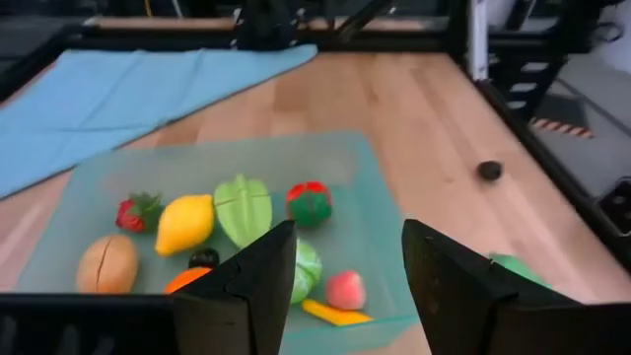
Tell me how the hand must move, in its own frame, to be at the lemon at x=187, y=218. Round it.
12 cm left, 7 cm down, 14 cm forward.

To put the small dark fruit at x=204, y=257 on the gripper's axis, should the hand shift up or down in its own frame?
Down.

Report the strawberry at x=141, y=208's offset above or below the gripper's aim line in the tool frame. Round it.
6 cm down.

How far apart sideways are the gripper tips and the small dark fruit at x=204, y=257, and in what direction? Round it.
10 cm left.

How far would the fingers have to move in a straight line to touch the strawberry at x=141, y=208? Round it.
24 cm.

